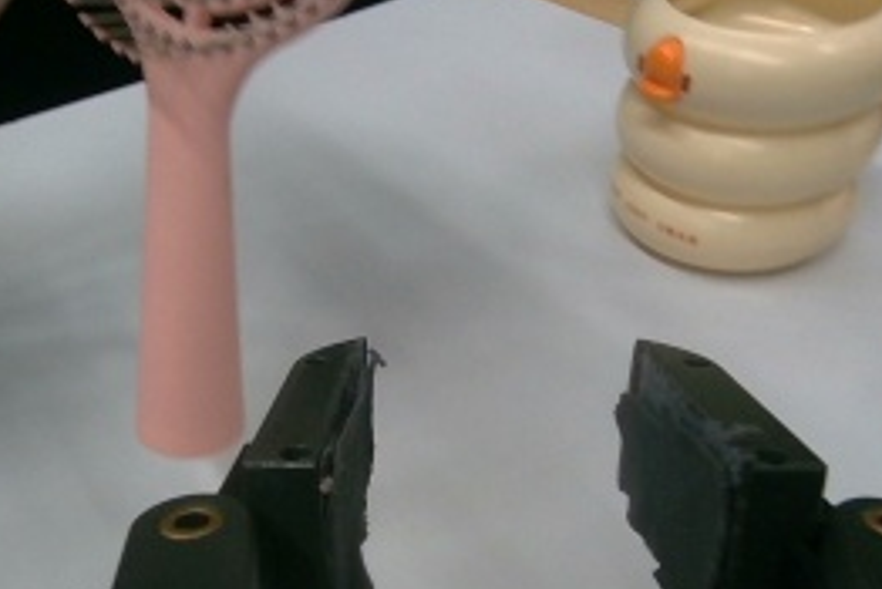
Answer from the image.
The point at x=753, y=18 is 77 mm above the tabletop.
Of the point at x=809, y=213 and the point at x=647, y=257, the point at x=809, y=213 is higher.
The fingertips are 118 mm off the tabletop.
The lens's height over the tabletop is 202 mm.
